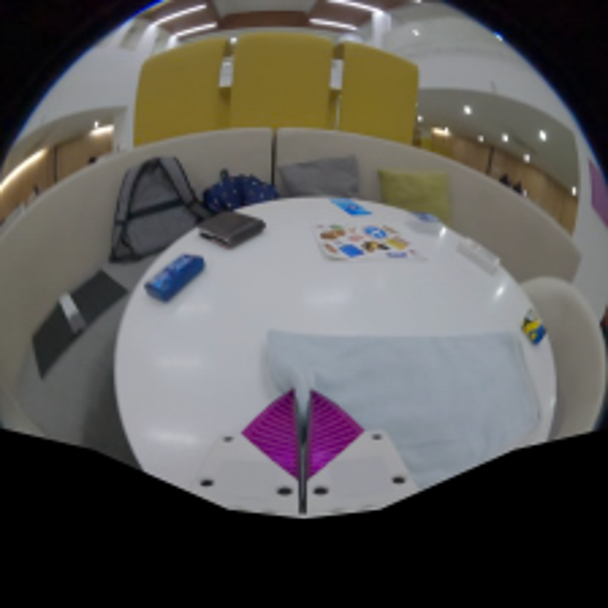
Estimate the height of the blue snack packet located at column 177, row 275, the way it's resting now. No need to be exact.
0.02 metres
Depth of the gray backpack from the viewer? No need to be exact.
0.81 metres
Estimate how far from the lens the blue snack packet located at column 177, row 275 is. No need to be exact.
0.31 metres
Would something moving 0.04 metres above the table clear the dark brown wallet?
yes
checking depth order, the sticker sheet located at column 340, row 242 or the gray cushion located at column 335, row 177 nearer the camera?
the sticker sheet
